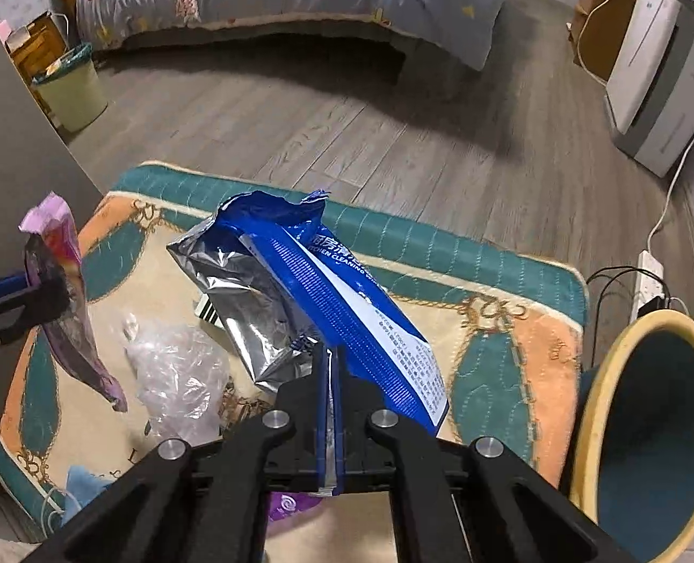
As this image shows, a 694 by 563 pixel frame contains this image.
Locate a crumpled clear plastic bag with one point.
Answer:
(178, 375)

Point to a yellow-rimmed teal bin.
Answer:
(656,434)

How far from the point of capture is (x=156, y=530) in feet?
0.130

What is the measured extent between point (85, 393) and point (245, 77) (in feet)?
3.109

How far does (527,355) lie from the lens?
0.703ft

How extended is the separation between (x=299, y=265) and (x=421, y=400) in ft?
0.249

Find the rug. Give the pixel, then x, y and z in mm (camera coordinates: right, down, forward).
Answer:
[510,352], at (119, 52, 216)

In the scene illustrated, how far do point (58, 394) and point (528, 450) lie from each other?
0.399 metres

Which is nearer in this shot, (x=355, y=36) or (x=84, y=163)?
(x=355, y=36)

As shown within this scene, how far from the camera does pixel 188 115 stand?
2.480 feet

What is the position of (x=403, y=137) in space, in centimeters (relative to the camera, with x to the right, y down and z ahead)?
(12.8, -31.7, 67.2)

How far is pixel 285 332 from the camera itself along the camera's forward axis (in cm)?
14.2

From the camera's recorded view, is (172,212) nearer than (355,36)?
Yes

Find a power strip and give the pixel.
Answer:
(649, 284)

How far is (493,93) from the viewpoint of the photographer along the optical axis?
775mm

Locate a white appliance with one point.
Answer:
[667, 68]

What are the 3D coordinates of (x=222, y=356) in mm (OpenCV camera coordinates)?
(-82, 50, 205)

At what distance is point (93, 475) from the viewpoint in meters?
0.177

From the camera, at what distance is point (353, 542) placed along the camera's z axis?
0.554ft

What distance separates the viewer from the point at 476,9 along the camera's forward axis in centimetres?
45.1

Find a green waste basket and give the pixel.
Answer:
(70, 91)

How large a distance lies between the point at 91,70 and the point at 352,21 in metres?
0.922

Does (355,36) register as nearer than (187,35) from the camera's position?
Yes
